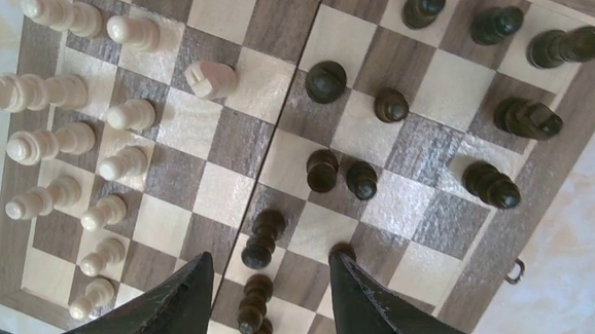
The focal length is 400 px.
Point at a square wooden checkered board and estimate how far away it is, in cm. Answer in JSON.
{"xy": [228, 156], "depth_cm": 21.4}
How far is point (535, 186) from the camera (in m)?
0.200
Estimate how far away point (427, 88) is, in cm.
19.2
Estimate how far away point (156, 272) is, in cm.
24.1
